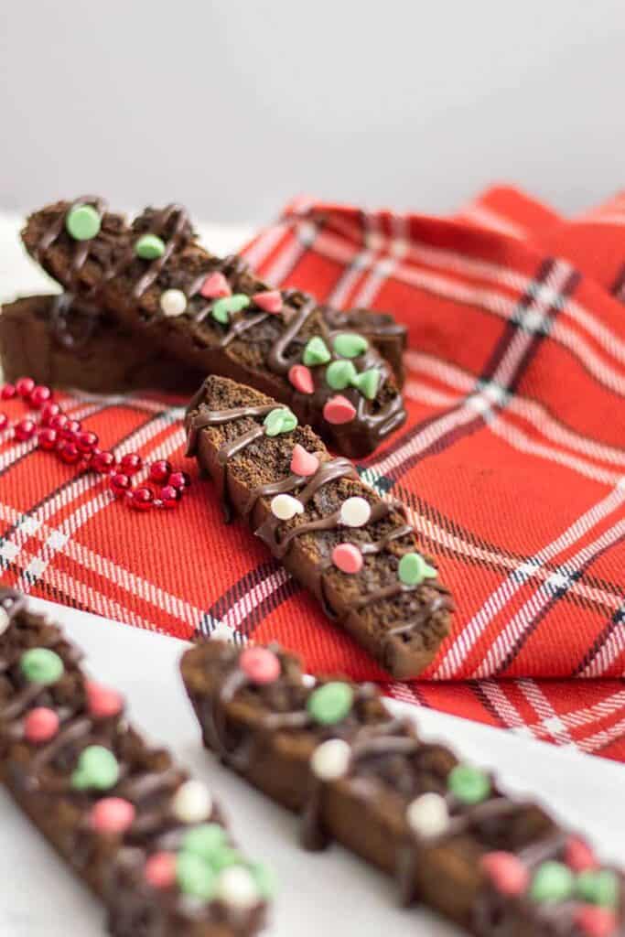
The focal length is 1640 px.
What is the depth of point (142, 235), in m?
0.45
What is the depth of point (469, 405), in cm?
48.5
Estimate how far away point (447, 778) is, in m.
0.33
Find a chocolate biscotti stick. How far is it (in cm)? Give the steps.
Position in the image: (220, 317)
Opposite edges: (37, 213), (402, 422)
Span in pixels = √((402 − 37)² + (422 − 213)²) = 421 px
True span ≈ 11.5 cm
Depth = focal length × true span / span in pixels = 1640 × 11.5 / 421 = 44.8 cm
